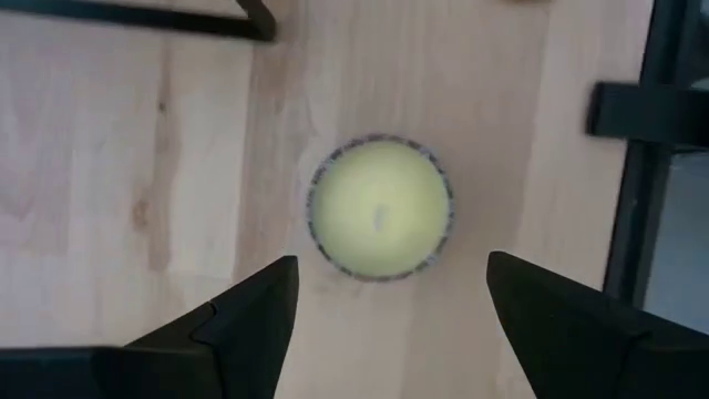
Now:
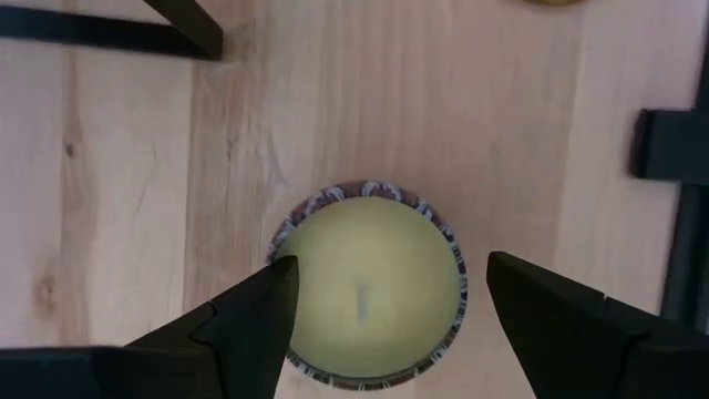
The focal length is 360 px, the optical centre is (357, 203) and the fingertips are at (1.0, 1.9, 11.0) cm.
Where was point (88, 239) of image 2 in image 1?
[172, 174]
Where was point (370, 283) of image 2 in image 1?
[384, 204]
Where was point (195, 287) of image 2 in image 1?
[248, 209]
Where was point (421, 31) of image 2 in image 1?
[422, 21]
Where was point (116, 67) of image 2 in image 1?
[197, 48]
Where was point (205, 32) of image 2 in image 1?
[264, 19]
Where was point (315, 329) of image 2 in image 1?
[344, 237]
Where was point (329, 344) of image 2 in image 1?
[353, 248]
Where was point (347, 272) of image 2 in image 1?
[368, 195]
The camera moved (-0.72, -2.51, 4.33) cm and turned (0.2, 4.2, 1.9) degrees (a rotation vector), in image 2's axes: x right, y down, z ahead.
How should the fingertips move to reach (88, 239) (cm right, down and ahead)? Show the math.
In image 1: (172, 174)
Lens distortion: small
Corrected for the turn = (172, 174) rotated by (-0.2, -4.2, -1.9) degrees = (136, 181)
Parallax in y = 181 - 239 = -58 px
Pixels from centre = 181 - 203 = -22 px
Depth = (focal length * move down - pixels from centre * move ahead) / parallax = (360 * (-2.51) - (-22) * 4.33) / (-58) = (-903.6 - (-95.26)) / (-58) = -808.34 / (-58) = 13.9 cm
Right of the camera = (x - centre x) * depth / focal length = (88 - 357) * 13.9 / 360 = -10.4 cm
Down from the camera = (y - centre y) * depth / focal length = (239 - 203) * 13.9 / 360 = 1.4 cm
Offset = (right, down, depth) - fingertips = (-10.4, 1.4, 13.9) - (1.0, 1.9, 11.0) = (-11.4, -0.5, 2.9) cm
Between the fingers? no
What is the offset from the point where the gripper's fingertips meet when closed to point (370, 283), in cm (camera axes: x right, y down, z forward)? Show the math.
In image 1: (384, 204)
Lens distortion: small
Corrected for the turn = (384, 204) rotated by (-0.2, -4.2, -1.9) degrees = (358, 205)
Parallax in y = 205 - 283 = -78 px
Pixels from centre = 205 - 203 = 2 px
Depth = (focal length * move down - pixels from centre * move ahead) / parallax = (360 * (-2.51) - 2 * 4.33) / (-78) = (-903.6 - 8.66) / (-78) = -912.26 / (-78) = 11.7 cm
Right of the camera = (x - centre x) * depth / focal length = (370 - 357) * 11.7 / 360 = 0.4 cm
Down from the camera = (y - centre y) * depth / focal length = (283 - 203) * 11.7 / 360 = 2.6 cm
Offset = (right, down, depth) - fingertips = (0.4, 2.6, 11.7) - (1.0, 1.9, 11.0) = (-0.6, 0.7, 0.7) cm
Between the fingers? yes
